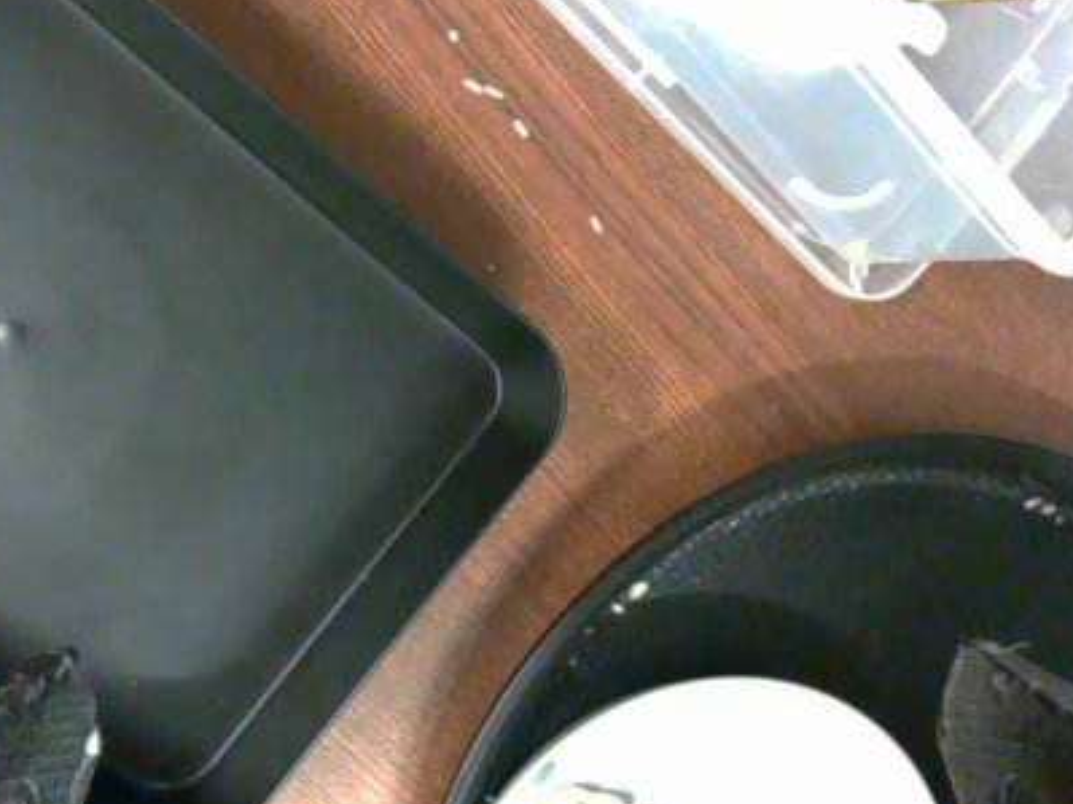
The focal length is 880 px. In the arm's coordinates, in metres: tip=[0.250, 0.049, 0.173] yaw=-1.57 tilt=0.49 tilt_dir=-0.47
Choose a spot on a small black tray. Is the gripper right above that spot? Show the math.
Small black tray: pixel (108, 404)
Going straight down, the gripper lands at: (385, 479)
Gap right in the picture ≈ -0.080 m
Gap up in the picture ≈ 0.023 m
Picture right, in the arm's axes = (cos(yaw), sin(yaw)) = (cos(-1.57), sin(-1.57)) = (0.001, -1.000)
Picture up, in the arm's axes = (-sin(yaw), cos(yaw)) = (1.000, 0.001)
Move = gap right × picture right + gap up × picture up = -0.080 × (0.001, -1.000) + 0.023 × (1.000, 0.001) = (0.023, 0.080) m
Target = tip + move = (0.250, 0.049) + (0.023, 0.080) = (0.273, 0.129) m
Distance to move = √(0.023² + 0.080²) = 0.083 m
Lined up (within 0.02 m)? 0.083 ≥ 0.02, so no
